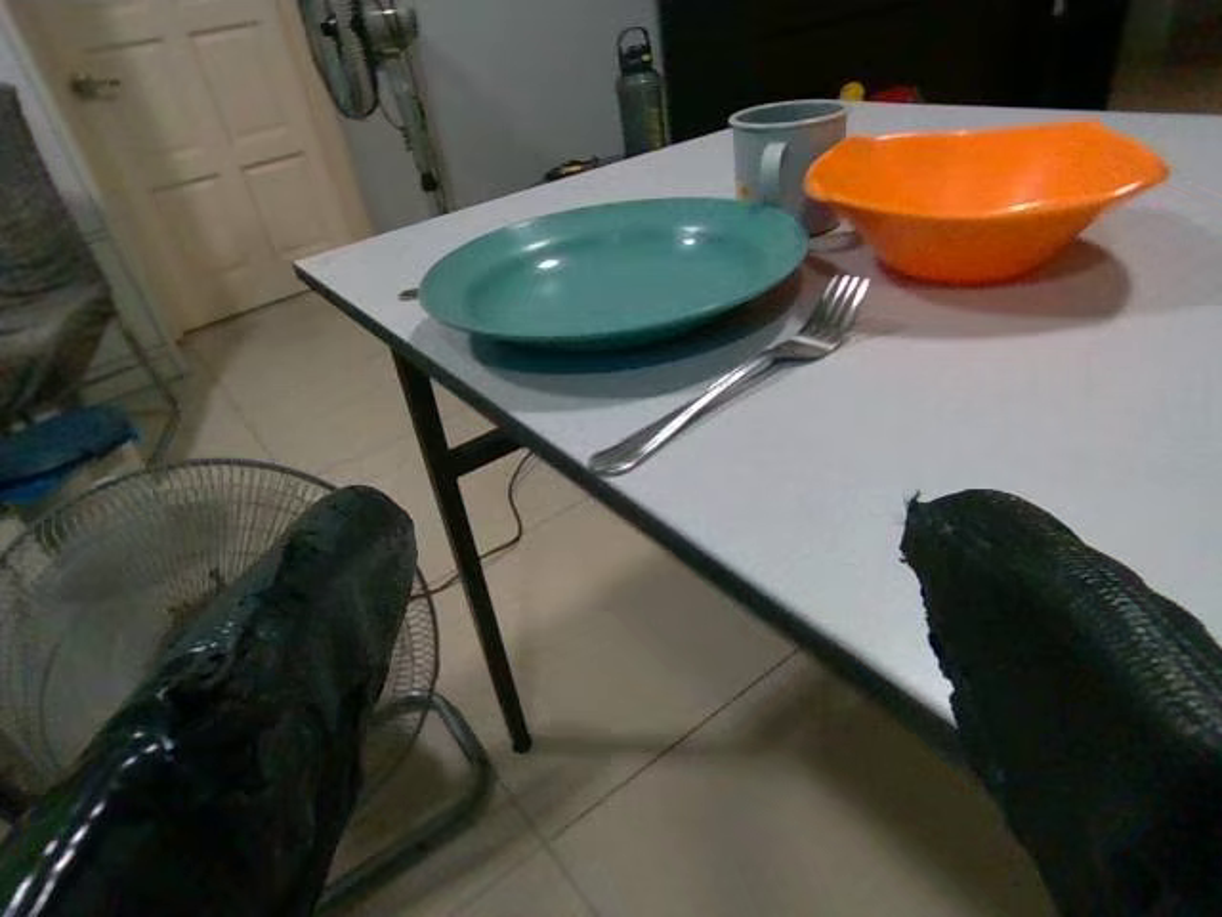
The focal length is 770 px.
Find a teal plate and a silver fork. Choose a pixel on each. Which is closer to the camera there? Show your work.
Teal plate: at (613, 276), depth ≈ 50.4 cm
Silver fork: at (833, 316), depth ≈ 41.5 cm
Comparison: 41.5 < 50.4
Answer: silver fork
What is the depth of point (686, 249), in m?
0.51
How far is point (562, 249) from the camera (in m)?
0.54
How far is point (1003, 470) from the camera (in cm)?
30.1
